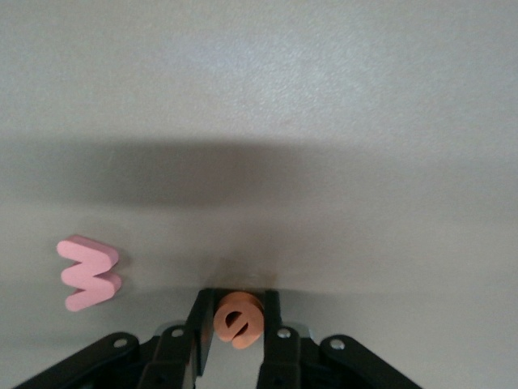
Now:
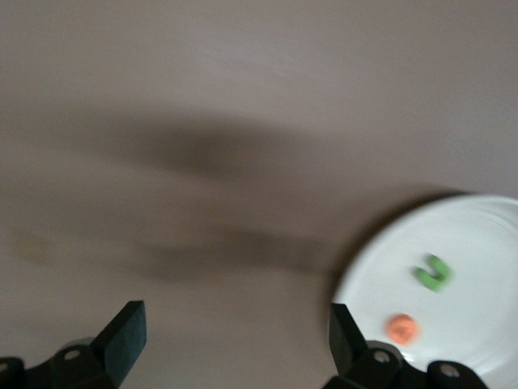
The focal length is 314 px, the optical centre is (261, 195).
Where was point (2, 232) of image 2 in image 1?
[200, 270]
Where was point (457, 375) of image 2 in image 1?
on the gripper
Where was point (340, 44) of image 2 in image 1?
out of view
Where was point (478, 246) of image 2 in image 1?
out of view
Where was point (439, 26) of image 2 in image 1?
out of view
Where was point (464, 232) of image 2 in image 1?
out of view
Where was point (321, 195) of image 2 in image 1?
out of view
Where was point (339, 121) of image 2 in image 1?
out of view
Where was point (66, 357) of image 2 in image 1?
on the gripper
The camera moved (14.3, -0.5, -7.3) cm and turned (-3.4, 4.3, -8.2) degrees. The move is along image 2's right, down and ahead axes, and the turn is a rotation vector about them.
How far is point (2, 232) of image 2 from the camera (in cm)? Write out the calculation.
Same point in image 1: (200, 270)
Lens distortion: small
With the camera's turn undone = (200, 270) rotated by (3.4, -4.3, 8.2) degrees = (167, 241)
Shift in x = 167 − 2 = 165 px
Pixels from centre = 167 − 261 = -94 px
Depth = (focal length × move right − pixels from centre × move ahead) / shift = (314 × 14.3 − (-94) × (-7.3)) / 165 = (4490.2 − 686.2) / 165 = 3804 / 165 = 23.1 cm
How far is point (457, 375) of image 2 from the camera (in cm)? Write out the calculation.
Same point in image 1: it moves with the camera, so can't triangulate
Depth ≈ 9.2 cm
